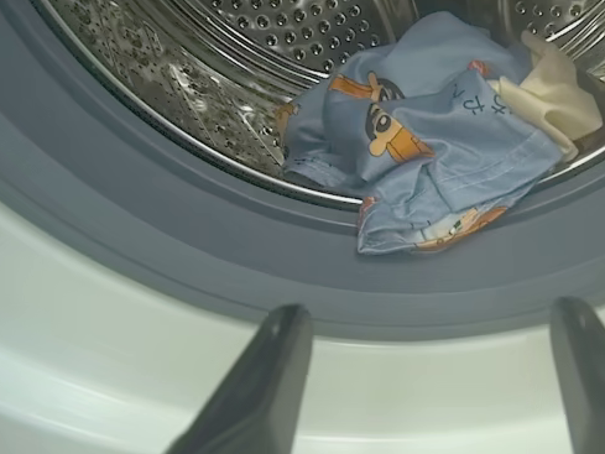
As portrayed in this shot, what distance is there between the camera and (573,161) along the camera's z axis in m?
0.260

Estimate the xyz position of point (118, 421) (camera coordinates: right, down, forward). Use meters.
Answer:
(-0.076, 0.082, 0.279)

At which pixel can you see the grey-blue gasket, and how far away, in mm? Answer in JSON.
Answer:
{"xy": [25, 188], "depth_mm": 216}

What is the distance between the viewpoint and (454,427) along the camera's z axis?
27.9 centimetres

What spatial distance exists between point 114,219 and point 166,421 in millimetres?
105

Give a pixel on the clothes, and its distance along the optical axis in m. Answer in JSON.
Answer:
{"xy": [422, 140], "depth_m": 0.280}

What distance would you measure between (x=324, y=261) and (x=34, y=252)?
0.336 ft

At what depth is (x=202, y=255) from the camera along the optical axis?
0.234m

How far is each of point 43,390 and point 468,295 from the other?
6.86 inches

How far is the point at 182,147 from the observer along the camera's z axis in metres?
0.277

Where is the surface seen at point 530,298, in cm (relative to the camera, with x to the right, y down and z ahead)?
(8.7, 2.9, 22.4)

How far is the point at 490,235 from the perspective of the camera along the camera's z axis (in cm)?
25.5

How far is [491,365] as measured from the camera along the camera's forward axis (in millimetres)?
254

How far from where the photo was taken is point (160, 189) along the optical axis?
0.810 ft

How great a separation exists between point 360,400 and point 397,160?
4.37 inches

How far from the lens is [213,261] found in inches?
9.27
